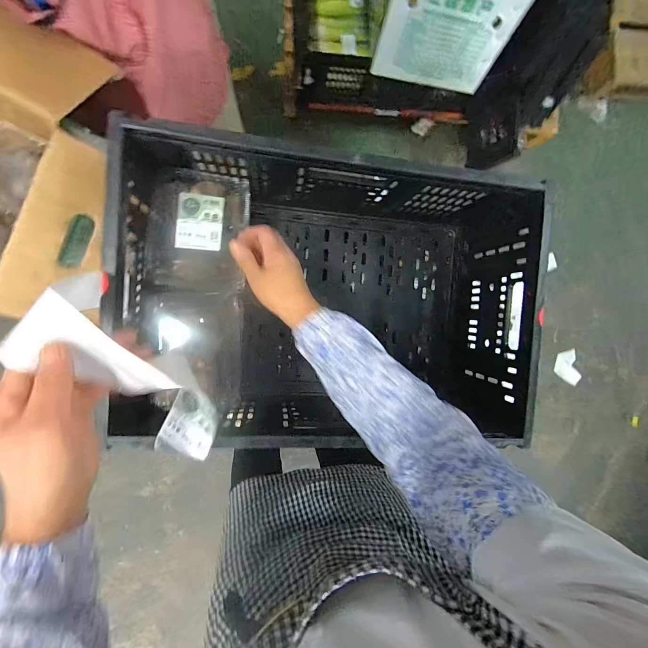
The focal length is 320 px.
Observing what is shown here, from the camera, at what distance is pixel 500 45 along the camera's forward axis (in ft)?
2.388

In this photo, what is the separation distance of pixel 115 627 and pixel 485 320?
1.670m

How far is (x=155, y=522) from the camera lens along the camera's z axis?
3.876 ft

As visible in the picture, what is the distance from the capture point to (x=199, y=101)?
614mm

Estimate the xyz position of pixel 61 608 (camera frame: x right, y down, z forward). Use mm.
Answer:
(-179, 194, 218)

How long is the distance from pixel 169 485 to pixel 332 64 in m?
1.469

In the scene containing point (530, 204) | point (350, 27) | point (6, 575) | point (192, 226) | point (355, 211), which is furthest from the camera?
point (350, 27)

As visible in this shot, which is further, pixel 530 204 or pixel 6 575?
pixel 530 204

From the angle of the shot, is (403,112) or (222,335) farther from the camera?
(403,112)

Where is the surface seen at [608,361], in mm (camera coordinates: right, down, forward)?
(1219, 162, 1370)

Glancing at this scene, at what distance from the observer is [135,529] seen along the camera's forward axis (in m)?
1.171

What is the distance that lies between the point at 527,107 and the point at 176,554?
1.908m

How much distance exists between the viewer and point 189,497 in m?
1.192

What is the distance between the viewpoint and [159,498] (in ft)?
3.858

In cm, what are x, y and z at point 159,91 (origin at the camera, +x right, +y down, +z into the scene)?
(-28.6, -40.6, 55.9)

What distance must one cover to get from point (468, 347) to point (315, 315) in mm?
392

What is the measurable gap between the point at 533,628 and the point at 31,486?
0.307 meters

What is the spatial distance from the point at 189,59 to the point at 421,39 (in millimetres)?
534

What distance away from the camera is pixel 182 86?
573 mm

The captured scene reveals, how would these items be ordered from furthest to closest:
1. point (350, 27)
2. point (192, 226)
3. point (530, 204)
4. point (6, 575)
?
point (350, 27), point (530, 204), point (192, 226), point (6, 575)

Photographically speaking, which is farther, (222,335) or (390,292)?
(390,292)

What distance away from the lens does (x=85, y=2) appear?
16.43 inches

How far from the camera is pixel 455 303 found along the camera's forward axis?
0.672m
